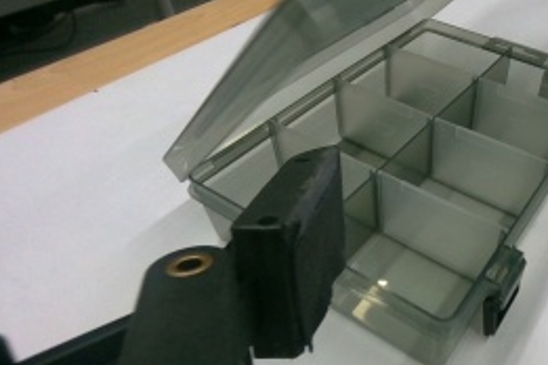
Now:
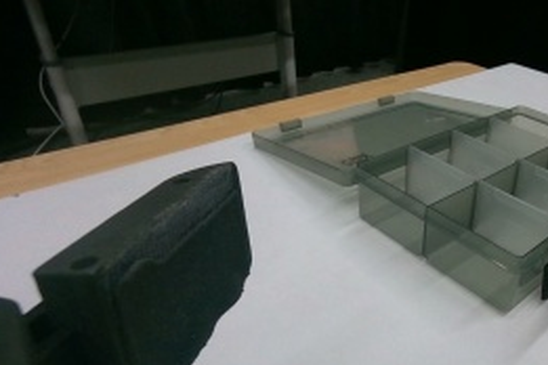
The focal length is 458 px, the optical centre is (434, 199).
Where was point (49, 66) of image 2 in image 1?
out of view
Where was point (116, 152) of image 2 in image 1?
out of view
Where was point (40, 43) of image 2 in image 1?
out of view
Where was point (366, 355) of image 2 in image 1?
out of view
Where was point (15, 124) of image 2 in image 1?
out of view
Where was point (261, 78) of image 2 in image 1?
out of view
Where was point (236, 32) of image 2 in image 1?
out of view
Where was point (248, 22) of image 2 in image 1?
out of view
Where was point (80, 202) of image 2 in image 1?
out of view
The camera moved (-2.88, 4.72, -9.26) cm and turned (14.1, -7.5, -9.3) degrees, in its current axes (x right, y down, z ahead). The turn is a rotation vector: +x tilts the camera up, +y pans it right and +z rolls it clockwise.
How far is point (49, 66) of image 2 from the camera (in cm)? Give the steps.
Match in image 1: out of view, so can't triangulate
Depth: about 128.7 cm
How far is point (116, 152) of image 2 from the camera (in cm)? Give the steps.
Match in image 1: out of view, so can't triangulate
Depth: about 40.2 cm
